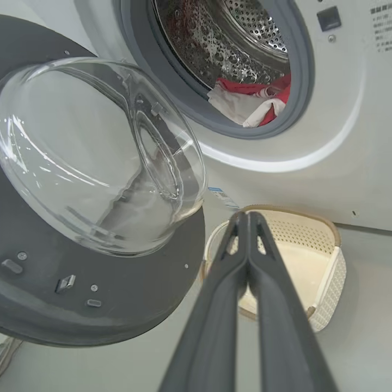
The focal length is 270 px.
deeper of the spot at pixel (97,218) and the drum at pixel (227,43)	The drum at pixel (227,43).
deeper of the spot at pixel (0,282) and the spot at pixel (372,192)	The spot at pixel (372,192).
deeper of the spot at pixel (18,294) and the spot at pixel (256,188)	The spot at pixel (256,188).
